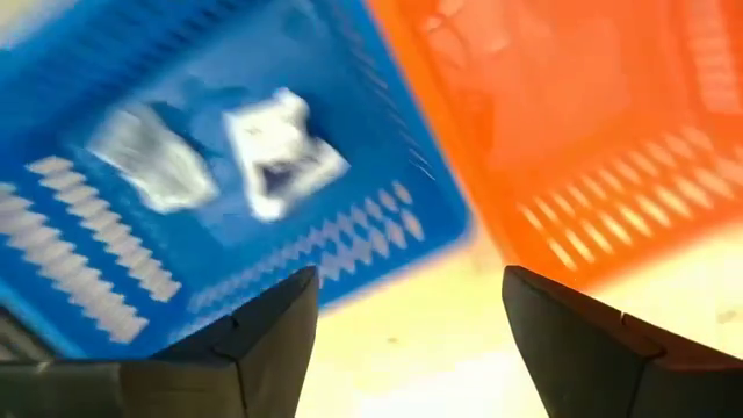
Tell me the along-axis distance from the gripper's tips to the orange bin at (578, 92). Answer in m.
Roughly 0.063 metres.

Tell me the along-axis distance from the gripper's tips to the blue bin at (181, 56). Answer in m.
Roughly 0.059 metres.

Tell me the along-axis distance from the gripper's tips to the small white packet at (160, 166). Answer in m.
Roughly 0.059 metres.

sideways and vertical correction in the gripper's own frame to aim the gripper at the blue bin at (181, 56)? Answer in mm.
Left: 85 millimetres, up: 63 millimetres.

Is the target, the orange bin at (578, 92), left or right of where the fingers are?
Right.

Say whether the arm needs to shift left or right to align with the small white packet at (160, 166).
Left.

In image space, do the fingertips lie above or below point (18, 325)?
Above.

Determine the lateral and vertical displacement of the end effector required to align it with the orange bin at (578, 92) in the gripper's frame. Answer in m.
Right: 0.073 metres, up: 0.050 metres.

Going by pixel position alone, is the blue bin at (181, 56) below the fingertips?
No.

